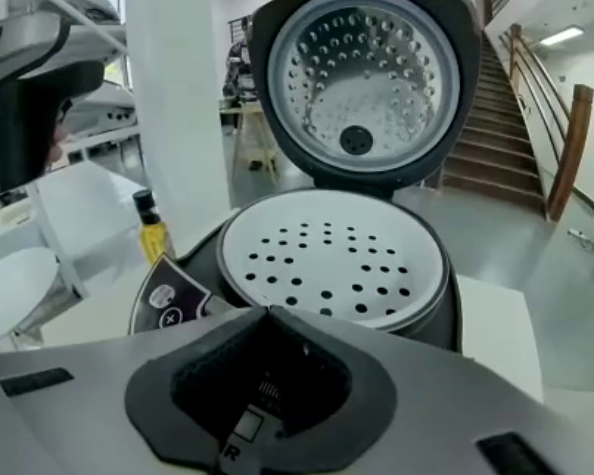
Operator: Say the depth of the spot at column 288, row 16. Roughly is fine. Reply in plain English.
Robot: Somewhere near 19 cm.
Operator: How much farther than the spot at column 242, row 257 is the spot at column 441, row 193 from the camera? Roughly is fine. Reply in plain English.
Robot: It's 173 cm deeper.
Operator: What's the depth of the tray at pixel column 332, row 254 in this frame? Roughly is fine. Reply in plain English.
Robot: Close to 28 cm.
